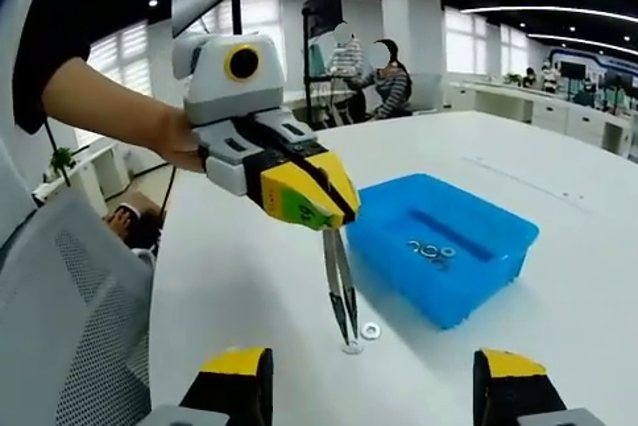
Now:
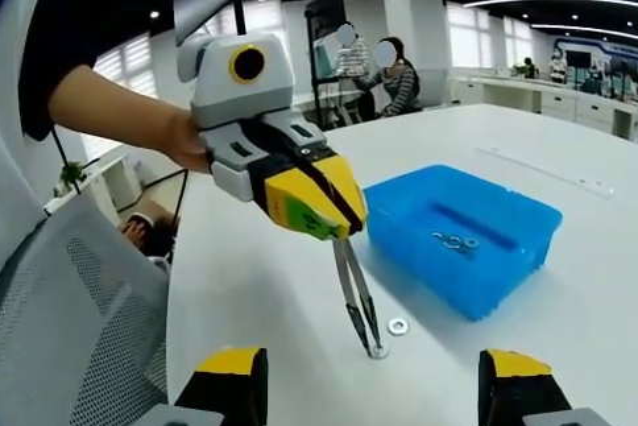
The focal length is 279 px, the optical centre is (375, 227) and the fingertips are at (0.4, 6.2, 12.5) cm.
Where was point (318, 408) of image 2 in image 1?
[297, 401]
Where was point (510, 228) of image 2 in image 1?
[487, 240]
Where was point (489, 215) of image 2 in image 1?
[467, 226]
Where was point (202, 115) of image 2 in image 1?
[195, 112]
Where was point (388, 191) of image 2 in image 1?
[369, 198]
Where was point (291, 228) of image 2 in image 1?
[285, 220]
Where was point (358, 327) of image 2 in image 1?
[339, 317]
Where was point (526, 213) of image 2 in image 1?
[503, 225]
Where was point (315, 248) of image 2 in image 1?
[298, 248]
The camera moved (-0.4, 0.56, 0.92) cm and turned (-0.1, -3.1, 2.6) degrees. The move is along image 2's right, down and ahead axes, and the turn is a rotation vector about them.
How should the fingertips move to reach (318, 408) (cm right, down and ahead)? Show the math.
Same point in image 1: (297, 401)
Lens distortion: too large to triangulate
Depth by eye ≈ 14.5 cm
Right of the camera ≈ -3.6 cm
Down from the camera ≈ 11.3 cm
Offset = (right, down, depth) - fingertips = (-3.6, 11.3, 14.5) - (0.4, 6.2, 12.5) = (-4.0, 5.1, 2.0) cm
Between the fingers? no
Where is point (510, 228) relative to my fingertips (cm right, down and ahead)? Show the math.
Same point in image 1: (487, 240)
Lens distortion: small
With the camera's turn undone = (487, 240) rotated by (0.1, 3.1, -2.6) degrees = (505, 234)
Parallax in y = 234 - 228 = 6 px, too small to triangulate
Depth by eye ≈ 25.8 cm
Right of the camera ≈ 13.6 cm
Down from the camera ≈ 0.1 cm
Offset = (right, down, depth) - fingertips = (13.6, 0.1, 25.8) - (0.4, 6.2, 12.5) = (13.2, -6.1, 13.3) cm
Between the fingers? no
